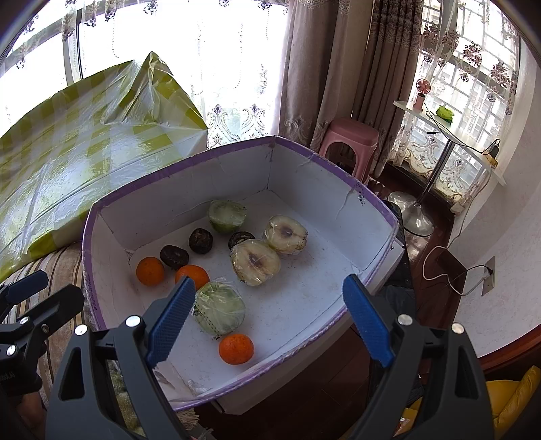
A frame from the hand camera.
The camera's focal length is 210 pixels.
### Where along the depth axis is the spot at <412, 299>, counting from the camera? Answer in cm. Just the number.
78.7

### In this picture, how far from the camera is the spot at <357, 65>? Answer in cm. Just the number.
93.7

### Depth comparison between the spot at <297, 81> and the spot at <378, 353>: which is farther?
spot at <297, 81>

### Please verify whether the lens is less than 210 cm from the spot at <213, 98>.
Yep

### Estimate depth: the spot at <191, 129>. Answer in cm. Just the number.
32.2

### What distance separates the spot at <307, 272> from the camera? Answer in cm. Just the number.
29.2

